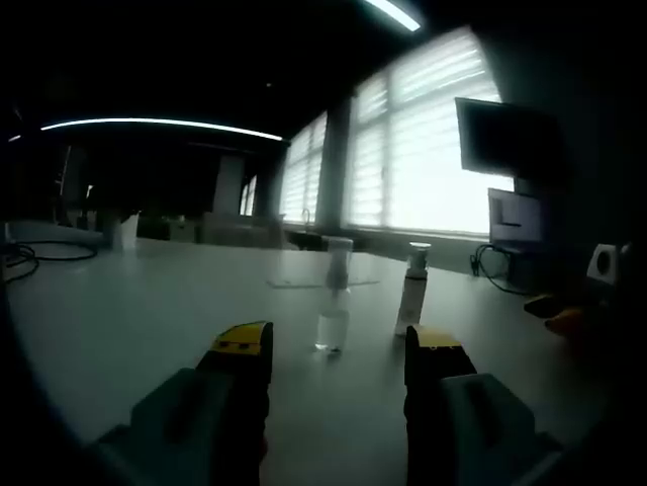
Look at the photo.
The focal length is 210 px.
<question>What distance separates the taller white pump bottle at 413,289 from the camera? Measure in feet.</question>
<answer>0.8 ft</answer>
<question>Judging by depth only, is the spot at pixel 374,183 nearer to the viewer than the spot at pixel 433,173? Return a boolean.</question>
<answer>false</answer>
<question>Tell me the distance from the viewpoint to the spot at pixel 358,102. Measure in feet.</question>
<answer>7.5 ft</answer>
